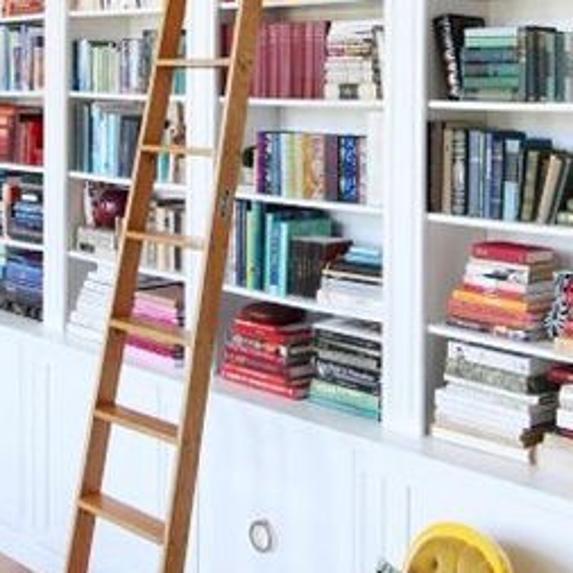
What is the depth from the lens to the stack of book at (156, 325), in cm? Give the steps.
Edge pixels: (156, 280), (157, 363)
True span parallel to the image plane ≈ 24.6 cm
Span in the image = √((157 - 156)² + (363 - 280)²) = 83 px
Focal length ≈ 1220 px
Depth = focal length · true span / span in the image = 1220 · 24.6 / 83 = 361.6 cm
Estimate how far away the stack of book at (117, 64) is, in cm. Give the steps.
Edge pixels: (71, 64), (153, 64)
True span parallel to the image plane ≈ 26.2 cm
Span in the image = 153 - 71 = 82 px
Depth = focal length · true span / span in the image = 1220 · 26.2 / 82 = 389.8 cm
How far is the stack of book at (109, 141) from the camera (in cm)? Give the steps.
Edge pixels: (105, 105), (105, 179)
True span parallel to the image plane ≈ 24.0 cm
Span in the image = 179 - 105 = 74 px
Depth = focal length · true span / span in the image = 1220 · 24.0 / 74 = 395.7 cm
